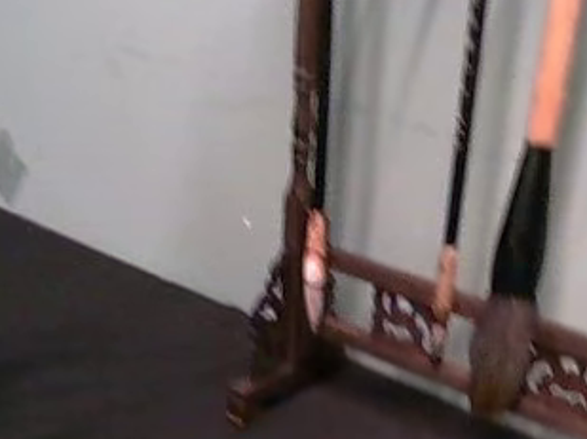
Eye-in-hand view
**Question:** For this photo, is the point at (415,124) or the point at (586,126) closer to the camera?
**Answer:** the point at (586,126)

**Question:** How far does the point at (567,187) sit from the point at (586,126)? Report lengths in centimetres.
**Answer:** around 3.4 centimeters

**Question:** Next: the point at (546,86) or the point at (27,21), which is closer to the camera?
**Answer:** the point at (546,86)

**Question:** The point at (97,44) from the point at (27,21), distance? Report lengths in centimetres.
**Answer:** around 9.9 centimeters

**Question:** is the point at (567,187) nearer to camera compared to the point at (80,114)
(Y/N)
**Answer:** Y

